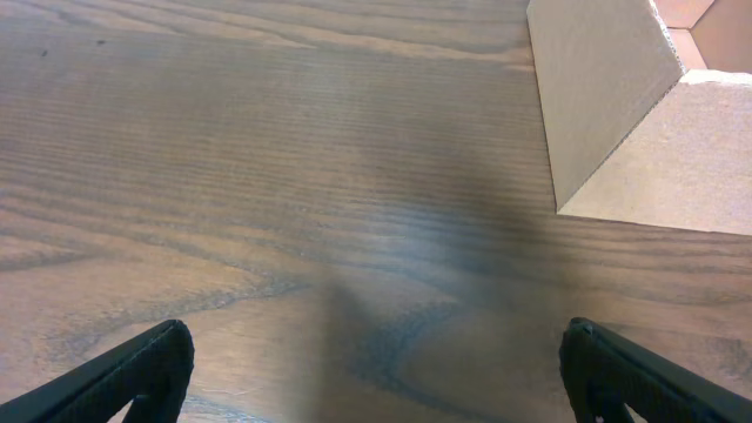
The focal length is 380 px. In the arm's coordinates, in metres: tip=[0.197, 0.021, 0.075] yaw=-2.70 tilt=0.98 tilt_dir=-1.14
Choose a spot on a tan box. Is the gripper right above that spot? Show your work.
Tan box: at (646, 78)
Where the gripper would land: (369, 391)
Offset right in the picture ≈ 0.107 m
Offset up in the picture ≈ 0.103 m
Picture right, in the arm's axes = (cos(yaw), sin(yaw)) = (cos(-2.70), sin(-2.70)) = (-0.904, -0.427)
Picture up, in the arm's axes = (-sin(yaw), cos(yaw)) = (0.427, -0.904)
Move = offset right × picture right + offset up × picture up = 0.107 × (-0.904, -0.427) + 0.103 × (0.427, -0.904) = (-0.053, -0.139) m
Goal = tip + move = (0.197, 0.021) + (-0.053, -0.139) = (0.144, -0.118) m
Distance to move = √((-0.053)² + (-0.139)²) = 0.149 m
Lined up (within 0.02 m)? 0.149 ≥ 0.02, so no
